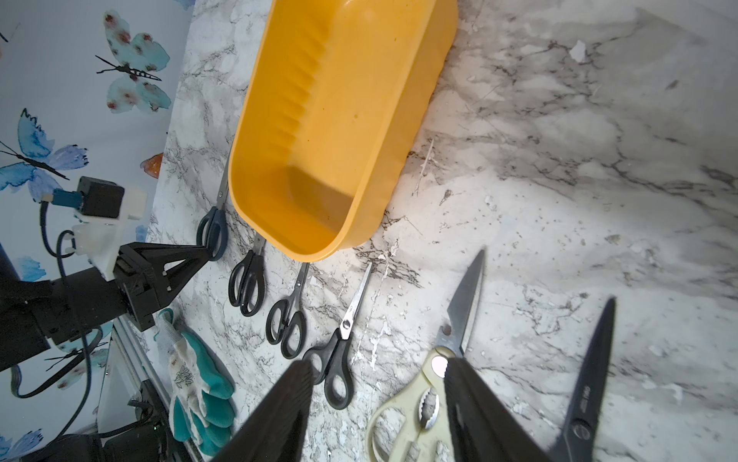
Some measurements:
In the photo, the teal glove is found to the left of the gripper.
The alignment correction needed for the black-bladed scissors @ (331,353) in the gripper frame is 1.5 inches left and 5.0 inches down.
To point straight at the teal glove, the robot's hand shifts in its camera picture down.
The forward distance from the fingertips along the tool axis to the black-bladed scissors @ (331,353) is 4.5 inches.
